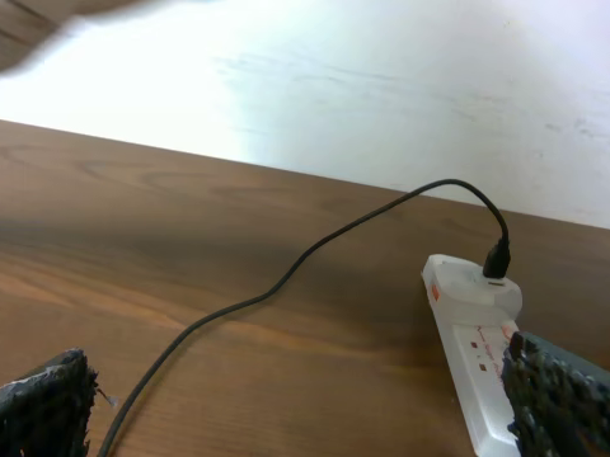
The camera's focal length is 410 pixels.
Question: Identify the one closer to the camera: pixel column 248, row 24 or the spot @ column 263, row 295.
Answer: The spot @ column 263, row 295

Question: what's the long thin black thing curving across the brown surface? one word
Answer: cable

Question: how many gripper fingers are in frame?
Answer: There are two gripper fingers in view.

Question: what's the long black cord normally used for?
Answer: carrying power or data

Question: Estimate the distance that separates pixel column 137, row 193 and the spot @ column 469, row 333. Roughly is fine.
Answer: 39 centimetres

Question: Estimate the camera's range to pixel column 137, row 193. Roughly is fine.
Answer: 49 centimetres

